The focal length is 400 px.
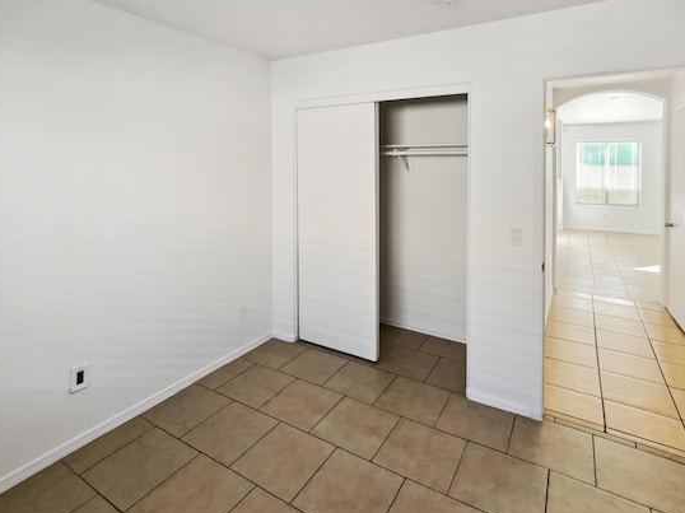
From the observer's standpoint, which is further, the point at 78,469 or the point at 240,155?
the point at 240,155

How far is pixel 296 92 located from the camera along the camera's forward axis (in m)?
3.24

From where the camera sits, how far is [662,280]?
4256 mm

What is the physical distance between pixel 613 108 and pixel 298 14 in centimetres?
735

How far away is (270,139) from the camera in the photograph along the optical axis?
341 cm

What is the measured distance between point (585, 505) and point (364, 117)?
2622 mm

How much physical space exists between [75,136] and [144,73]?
0.59 meters

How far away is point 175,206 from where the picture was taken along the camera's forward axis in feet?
8.84

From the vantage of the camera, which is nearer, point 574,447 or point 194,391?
point 574,447

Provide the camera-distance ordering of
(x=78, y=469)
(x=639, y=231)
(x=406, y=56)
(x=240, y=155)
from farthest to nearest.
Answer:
1. (x=639, y=231)
2. (x=240, y=155)
3. (x=406, y=56)
4. (x=78, y=469)

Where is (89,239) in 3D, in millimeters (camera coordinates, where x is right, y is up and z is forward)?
(-1378, 91, 2252)

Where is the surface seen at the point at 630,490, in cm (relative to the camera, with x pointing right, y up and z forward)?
(135, -110, 182)

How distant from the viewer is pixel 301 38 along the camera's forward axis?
108 inches

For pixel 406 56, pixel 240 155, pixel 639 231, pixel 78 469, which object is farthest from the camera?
pixel 639 231

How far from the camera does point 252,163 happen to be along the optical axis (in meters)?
3.26

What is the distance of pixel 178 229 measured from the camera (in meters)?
2.73

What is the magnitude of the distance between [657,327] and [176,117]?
4518 mm

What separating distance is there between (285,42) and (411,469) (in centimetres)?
281

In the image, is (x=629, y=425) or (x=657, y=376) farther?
(x=657, y=376)

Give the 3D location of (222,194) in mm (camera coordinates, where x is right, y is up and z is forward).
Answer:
(-891, 465, 3021)

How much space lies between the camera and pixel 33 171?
2007mm

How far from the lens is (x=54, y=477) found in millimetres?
2044

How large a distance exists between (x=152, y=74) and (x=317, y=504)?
2.55 m
